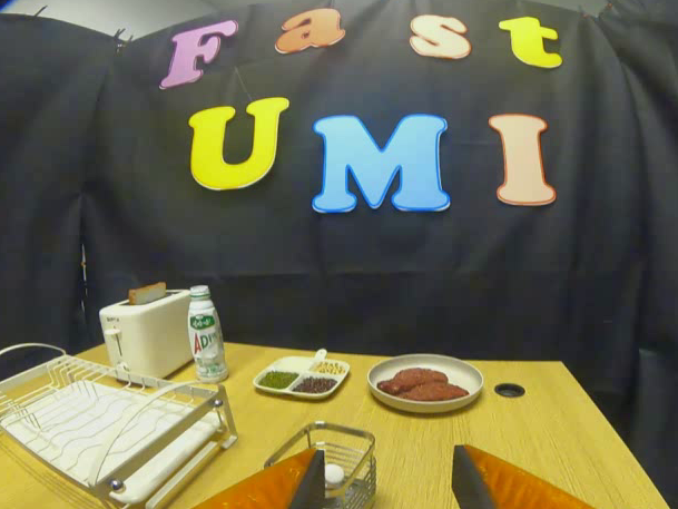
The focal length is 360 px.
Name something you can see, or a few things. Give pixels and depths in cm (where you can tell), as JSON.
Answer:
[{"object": "bottle", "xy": [206, 333], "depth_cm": 62.1}, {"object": "toaster", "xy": [147, 333], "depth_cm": 59.6}, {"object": "divided tray", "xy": [303, 377], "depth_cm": 63.2}, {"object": "wire basket", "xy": [334, 481]}]

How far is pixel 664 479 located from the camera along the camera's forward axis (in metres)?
0.439

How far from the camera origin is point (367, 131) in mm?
914

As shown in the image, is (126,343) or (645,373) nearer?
(126,343)

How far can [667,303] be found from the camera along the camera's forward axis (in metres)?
0.607

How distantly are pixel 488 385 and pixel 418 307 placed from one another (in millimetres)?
346

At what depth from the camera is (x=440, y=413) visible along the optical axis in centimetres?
49.2

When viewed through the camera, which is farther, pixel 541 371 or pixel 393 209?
pixel 393 209

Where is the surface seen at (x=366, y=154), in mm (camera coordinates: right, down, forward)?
(64, -300, 915)

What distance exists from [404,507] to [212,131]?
42.54 inches

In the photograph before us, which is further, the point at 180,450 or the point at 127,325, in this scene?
the point at 127,325

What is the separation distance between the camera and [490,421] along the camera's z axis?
44.8cm

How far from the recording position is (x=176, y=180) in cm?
98.1

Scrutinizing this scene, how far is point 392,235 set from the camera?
0.912 m

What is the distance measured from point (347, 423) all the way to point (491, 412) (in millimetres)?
225

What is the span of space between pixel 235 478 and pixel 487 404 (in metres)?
0.407

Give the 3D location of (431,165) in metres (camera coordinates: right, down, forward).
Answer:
(0.227, -0.268, 0.892)

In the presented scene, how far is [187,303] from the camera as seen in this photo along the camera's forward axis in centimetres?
73.2
